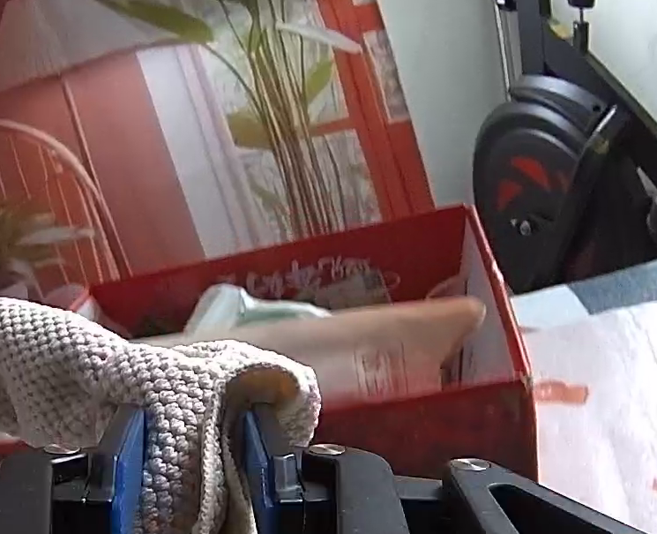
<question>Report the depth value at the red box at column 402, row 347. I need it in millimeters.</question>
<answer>288</answer>
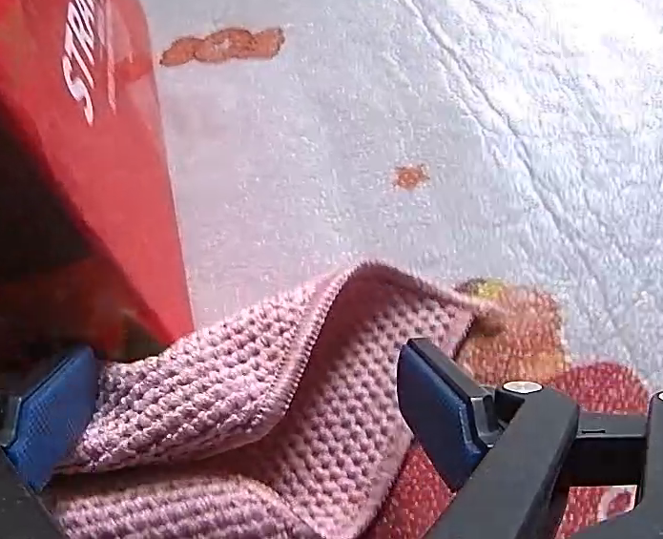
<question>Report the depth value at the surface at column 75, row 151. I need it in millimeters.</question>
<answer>150</answer>
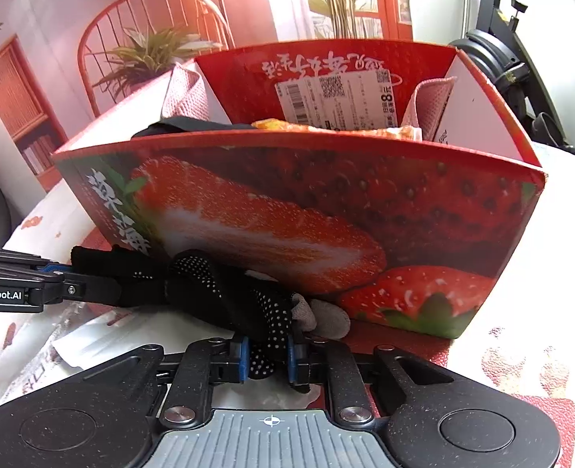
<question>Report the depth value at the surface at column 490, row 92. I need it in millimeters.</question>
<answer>136</answer>
